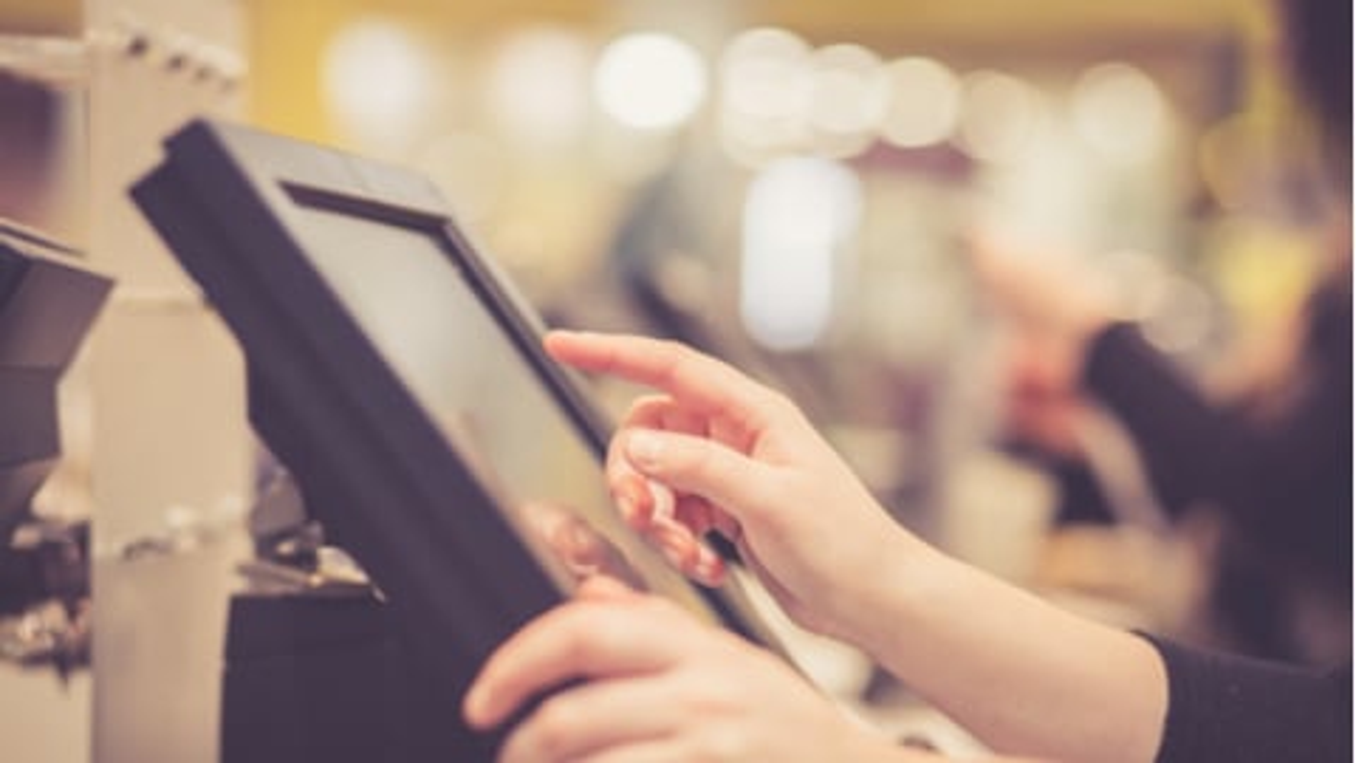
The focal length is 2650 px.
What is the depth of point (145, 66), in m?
1.46
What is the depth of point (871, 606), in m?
1.30
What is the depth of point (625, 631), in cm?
103.3
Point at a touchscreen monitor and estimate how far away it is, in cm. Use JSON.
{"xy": [405, 388], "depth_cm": 101.7}
